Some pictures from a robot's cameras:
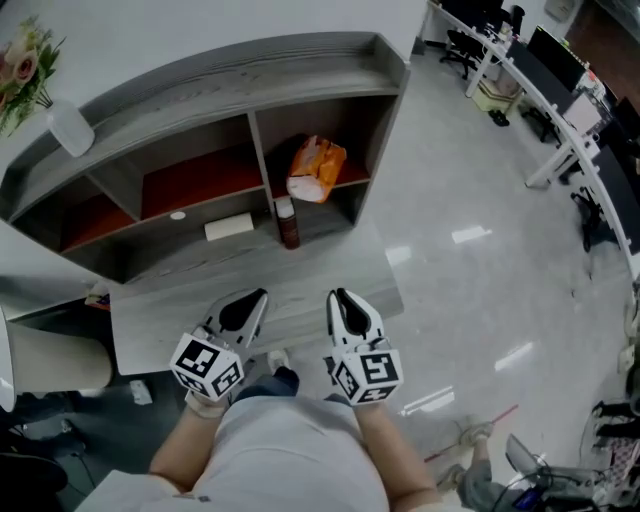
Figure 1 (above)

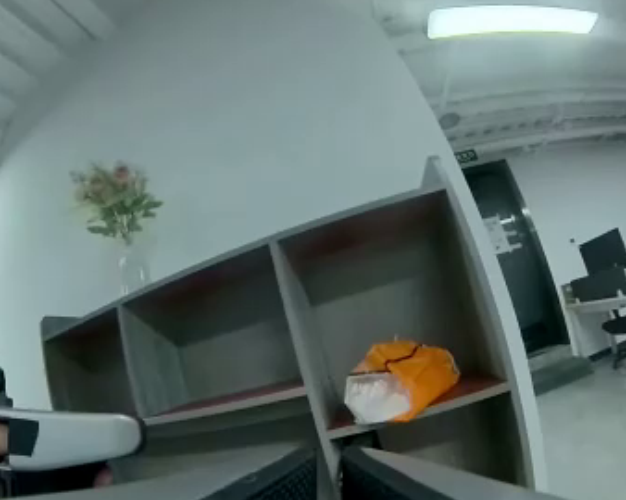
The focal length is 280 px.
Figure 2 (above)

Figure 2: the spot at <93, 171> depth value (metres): 0.510
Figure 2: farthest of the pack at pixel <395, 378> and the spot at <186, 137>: spot at <186, 137>
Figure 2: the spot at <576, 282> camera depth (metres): 2.306
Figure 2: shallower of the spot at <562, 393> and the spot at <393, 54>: spot at <393, 54>
